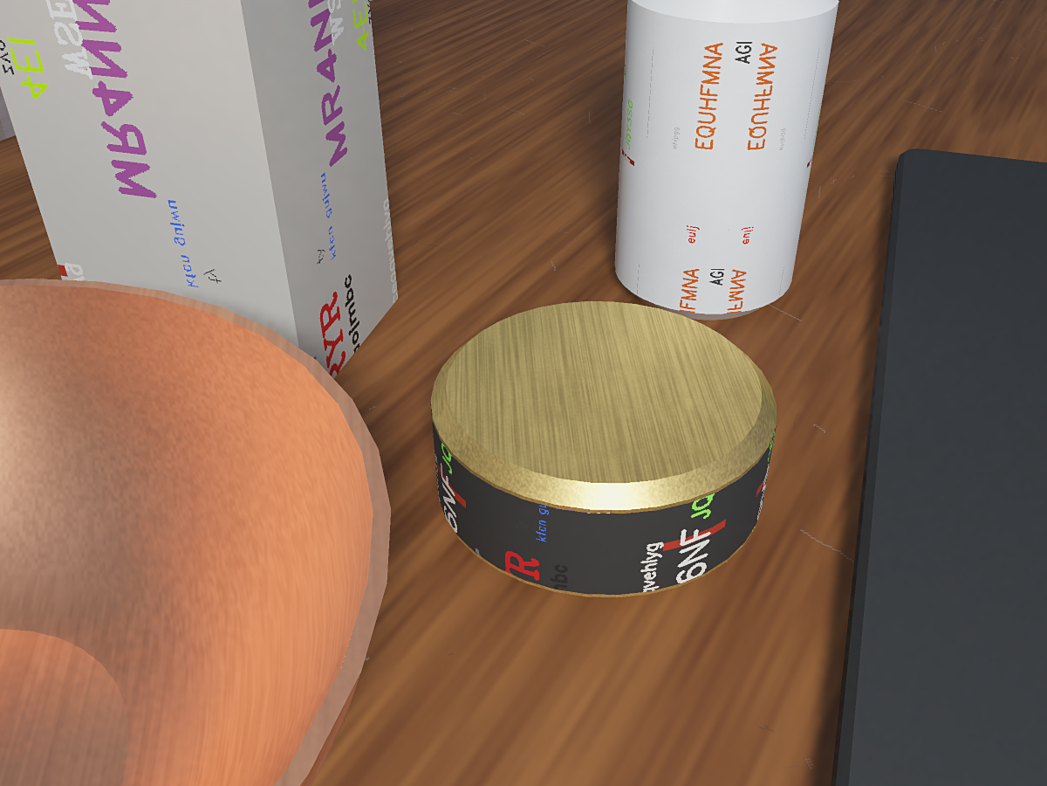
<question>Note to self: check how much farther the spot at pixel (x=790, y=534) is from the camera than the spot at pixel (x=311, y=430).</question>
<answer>0.047 m</answer>
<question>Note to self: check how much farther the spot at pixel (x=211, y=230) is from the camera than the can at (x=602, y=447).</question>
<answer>0.043 m</answer>
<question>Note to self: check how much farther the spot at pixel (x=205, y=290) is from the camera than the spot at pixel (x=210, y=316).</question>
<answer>0.058 m</answer>
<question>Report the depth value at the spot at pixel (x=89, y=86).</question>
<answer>0.251 m</answer>
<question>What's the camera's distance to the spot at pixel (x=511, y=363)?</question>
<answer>0.250 m</answer>
